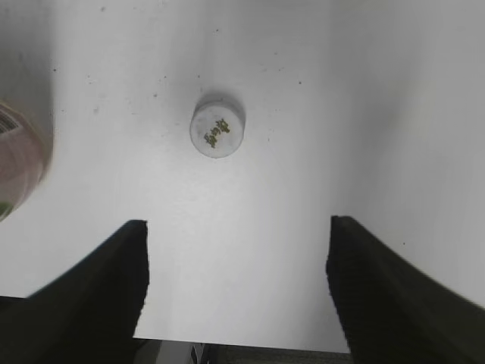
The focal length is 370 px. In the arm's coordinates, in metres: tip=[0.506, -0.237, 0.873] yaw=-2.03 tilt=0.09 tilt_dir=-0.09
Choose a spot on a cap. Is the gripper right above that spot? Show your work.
Cap: at (217, 130)
Going straight down, the gripper lands at: (243, 155)
Error right in the picture ≈ -0.012 m
Error up in the picture ≈ 0.018 m
Picture right, in the arm's axes = (cos(yaw), sin(yaw)) = (cos(-2.03), sin(-2.03)) = (-0.443, -0.896)
Picture up, in the arm's axes = (-sin(yaw), cos(yaw)) = (0.896, -0.443)
Move = error right × picture right + error up × picture up = -0.012 × (-0.443, -0.896) + 0.018 × (0.896, -0.443) = (0.021, 0.003) m
New position = tip + move = (0.506, -0.237) + (0.021, 0.003) = (0.527, -0.234) m
Distance to move = √(0.021² + 0.003²) = 0.021 m
Lined up (within 0.02 m)? 0.021 ≥ 0.02, so no
